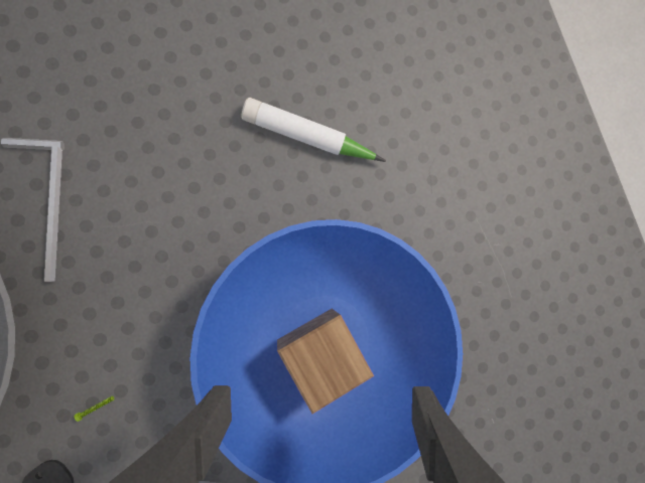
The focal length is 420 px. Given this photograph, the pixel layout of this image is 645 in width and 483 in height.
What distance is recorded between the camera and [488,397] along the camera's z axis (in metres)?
0.280

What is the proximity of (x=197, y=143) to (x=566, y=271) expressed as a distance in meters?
0.266

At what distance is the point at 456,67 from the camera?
0.955 ft

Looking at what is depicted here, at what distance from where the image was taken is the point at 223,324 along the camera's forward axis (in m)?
0.240

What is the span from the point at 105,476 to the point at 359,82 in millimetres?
287

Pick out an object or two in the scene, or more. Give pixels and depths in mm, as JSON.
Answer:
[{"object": "marker", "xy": [303, 130], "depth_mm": 262}, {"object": "hex key", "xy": [52, 194], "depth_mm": 253}, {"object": "cube", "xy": [324, 359], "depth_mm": 227}, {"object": "bolt", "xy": [94, 408], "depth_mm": 250}, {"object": "bowl", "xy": [382, 324], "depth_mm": 270}]

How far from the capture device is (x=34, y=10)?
0.862ft

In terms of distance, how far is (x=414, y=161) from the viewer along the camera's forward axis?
28.4cm

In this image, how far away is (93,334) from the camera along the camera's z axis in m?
0.256

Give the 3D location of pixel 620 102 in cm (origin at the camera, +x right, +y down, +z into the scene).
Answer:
(85.7, -40.2, 117.1)

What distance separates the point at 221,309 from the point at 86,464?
12.3 cm

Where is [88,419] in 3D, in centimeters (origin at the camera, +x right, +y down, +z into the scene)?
(-13.5, 10.3, 25.3)

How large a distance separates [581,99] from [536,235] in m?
0.109

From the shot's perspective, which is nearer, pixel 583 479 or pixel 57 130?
pixel 57 130

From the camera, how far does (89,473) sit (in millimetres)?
251

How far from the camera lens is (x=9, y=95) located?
0.258 meters
